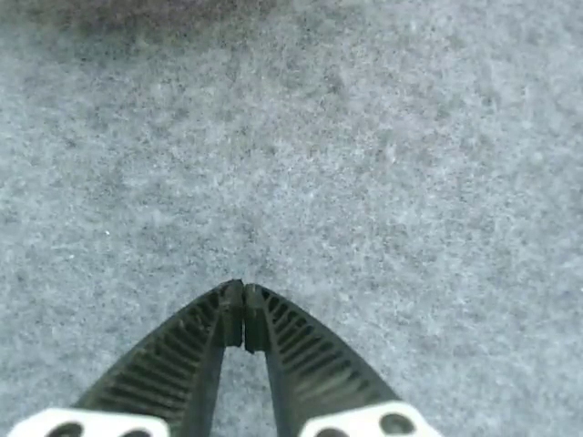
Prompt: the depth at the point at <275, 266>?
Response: 13.9 centimetres

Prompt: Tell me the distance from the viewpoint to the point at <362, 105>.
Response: 14.6 centimetres

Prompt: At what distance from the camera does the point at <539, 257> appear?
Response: 13.6 centimetres

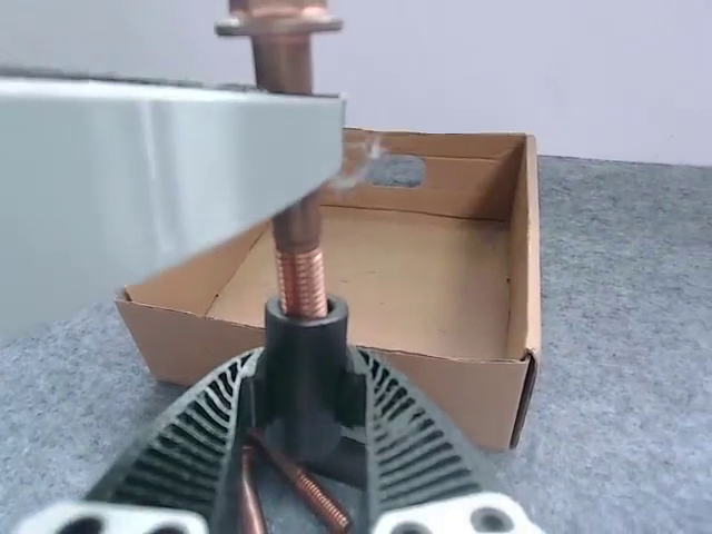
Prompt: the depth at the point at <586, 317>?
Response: 29.6 centimetres

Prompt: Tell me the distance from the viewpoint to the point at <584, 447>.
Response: 23.1 centimetres

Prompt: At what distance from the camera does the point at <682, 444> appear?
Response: 23.0 centimetres

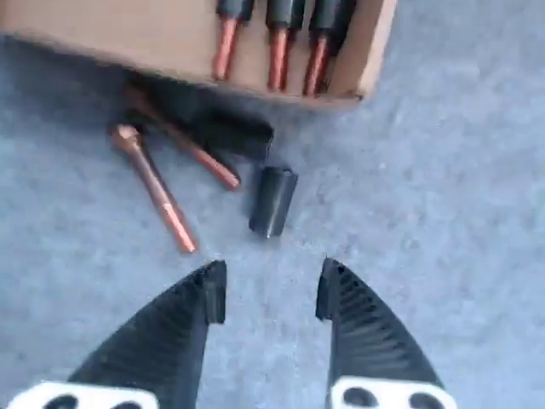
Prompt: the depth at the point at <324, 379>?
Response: 21.7 centimetres

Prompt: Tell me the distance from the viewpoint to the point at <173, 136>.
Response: 19.3 centimetres

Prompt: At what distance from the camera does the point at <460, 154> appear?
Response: 19.9 centimetres

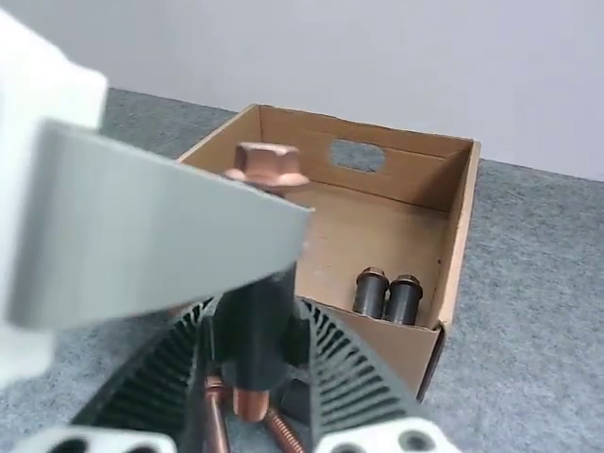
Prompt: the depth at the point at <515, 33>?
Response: 37.7 centimetres

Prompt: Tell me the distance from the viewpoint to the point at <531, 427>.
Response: 21.8 centimetres

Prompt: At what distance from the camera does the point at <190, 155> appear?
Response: 29.4 centimetres

